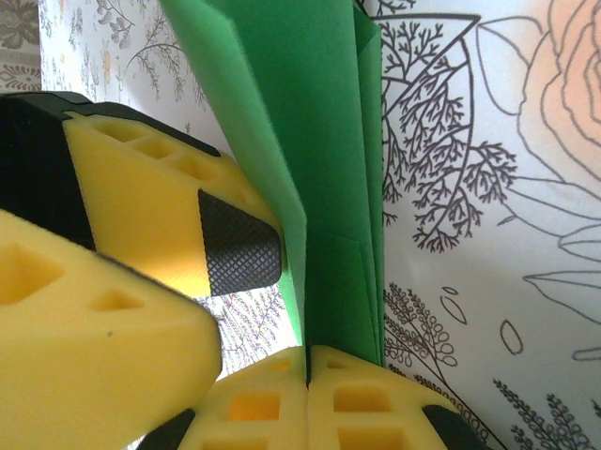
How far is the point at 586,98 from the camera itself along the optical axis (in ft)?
0.161

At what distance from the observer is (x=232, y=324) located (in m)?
0.134

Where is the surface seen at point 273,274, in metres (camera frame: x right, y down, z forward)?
(-0.007, 0.012, 0.087)

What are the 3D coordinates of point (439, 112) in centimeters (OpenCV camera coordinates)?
(2.4, -2.0, 6.5)

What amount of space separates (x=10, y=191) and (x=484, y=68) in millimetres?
117

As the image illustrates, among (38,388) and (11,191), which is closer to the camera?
(38,388)

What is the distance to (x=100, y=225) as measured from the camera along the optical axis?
9.7 centimetres

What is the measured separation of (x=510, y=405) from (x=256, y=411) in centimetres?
4.6

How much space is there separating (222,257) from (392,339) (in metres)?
0.044

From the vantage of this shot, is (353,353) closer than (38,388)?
No

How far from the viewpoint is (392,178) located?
2.92 inches

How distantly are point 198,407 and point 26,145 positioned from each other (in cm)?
8.2

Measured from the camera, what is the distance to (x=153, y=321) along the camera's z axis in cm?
5.1

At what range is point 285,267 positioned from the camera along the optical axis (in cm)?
9.1

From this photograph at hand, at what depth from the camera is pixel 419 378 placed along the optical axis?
0.075 m

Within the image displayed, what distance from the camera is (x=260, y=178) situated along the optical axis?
0.287ft

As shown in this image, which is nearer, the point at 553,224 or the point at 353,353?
the point at 553,224

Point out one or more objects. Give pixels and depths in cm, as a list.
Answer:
- floral tabletop (488,281): 6.2 cm
